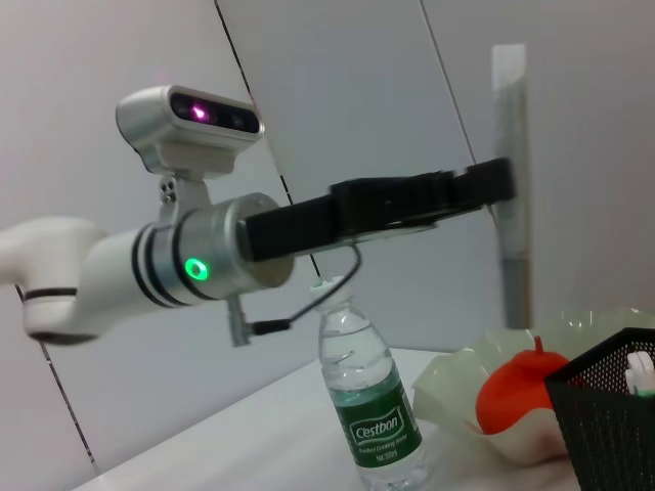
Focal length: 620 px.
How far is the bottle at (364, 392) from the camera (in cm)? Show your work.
True span ≈ 5.7 cm
Edges: (334, 404), (400, 380)
Span in pixels = sqrt((400 - 334)^2 + (404 - 380)^2) = 70 px
Depth = focal length * true span / span in pixels = 620 * 5.7 / 70 = 50.5 cm
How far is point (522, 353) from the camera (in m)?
0.505
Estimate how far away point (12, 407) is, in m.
0.796
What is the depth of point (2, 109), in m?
0.811
